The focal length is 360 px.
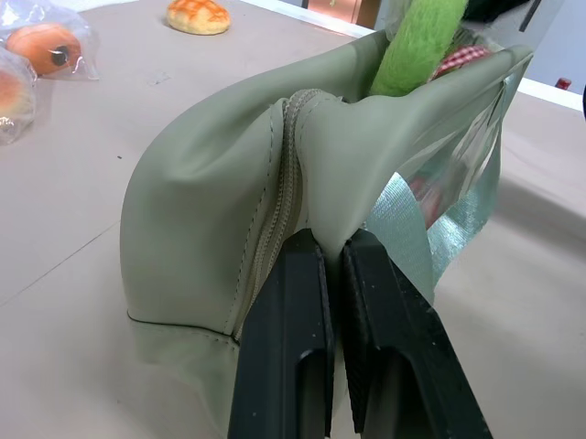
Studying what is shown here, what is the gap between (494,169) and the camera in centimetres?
21.1

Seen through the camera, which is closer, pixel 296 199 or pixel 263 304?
pixel 263 304

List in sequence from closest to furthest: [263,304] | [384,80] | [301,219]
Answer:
[263,304] → [301,219] → [384,80]

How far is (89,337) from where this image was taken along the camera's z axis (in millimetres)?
198

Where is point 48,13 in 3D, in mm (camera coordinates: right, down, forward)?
(-294, -248, 426)

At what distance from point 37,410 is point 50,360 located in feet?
0.080

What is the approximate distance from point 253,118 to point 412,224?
62mm

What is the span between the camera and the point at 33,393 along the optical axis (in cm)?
17.4

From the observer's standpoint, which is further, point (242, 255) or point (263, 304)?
point (242, 255)

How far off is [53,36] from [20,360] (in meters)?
0.367

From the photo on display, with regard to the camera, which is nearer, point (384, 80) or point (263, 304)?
point (263, 304)

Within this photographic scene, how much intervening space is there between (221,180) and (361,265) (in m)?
0.050

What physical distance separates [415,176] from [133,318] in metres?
0.119

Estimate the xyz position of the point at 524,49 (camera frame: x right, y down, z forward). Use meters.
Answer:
(0.100, -0.075, 0.155)

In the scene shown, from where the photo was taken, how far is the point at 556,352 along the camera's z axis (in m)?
0.237

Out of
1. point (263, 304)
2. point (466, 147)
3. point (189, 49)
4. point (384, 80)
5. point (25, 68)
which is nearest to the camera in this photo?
point (263, 304)

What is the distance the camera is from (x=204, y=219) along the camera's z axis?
0.358 feet

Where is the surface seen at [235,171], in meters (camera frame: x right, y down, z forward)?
(-0.016, -0.014, 0.102)

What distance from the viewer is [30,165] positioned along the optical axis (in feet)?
0.955

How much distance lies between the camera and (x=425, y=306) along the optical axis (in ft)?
0.216

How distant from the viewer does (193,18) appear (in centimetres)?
53.9

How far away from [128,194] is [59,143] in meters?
0.264

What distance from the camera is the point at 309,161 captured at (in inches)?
3.77
